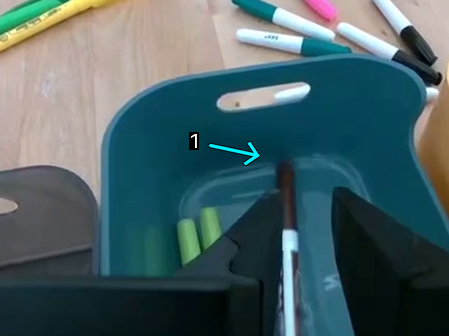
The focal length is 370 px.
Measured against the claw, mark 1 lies left.
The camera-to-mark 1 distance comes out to 9 in.
